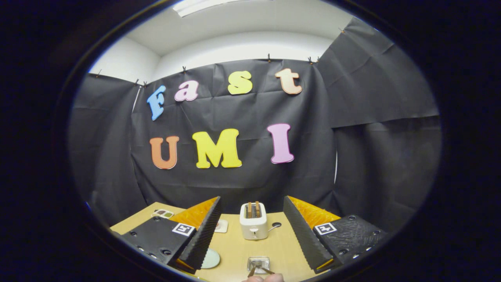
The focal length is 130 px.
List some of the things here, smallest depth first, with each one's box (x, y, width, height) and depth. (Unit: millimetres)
- white toaster: [240, 201, 28, 39]; 474 mm
- blue foam letter: [147, 85, 19, 36]; 840 mm
- pink foam letter: [267, 123, 27, 41]; 849 mm
- yellow foam letter: [192, 128, 50, 40]; 864 mm
- pink foam letter: [174, 80, 25, 21]; 865 mm
- black cloth: [131, 60, 205, 153]; 880 mm
- yellow foam letter: [228, 71, 24, 24]; 890 mm

